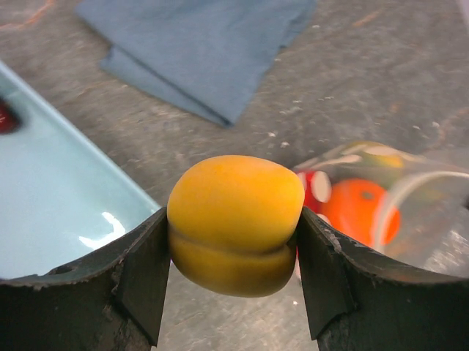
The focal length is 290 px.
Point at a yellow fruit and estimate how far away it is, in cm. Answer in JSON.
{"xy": [235, 206], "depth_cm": 11.2}
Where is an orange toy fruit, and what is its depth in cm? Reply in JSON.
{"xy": [350, 208], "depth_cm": 28.2}
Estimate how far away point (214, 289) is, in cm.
11.9
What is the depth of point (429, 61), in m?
0.551
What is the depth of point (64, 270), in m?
0.073
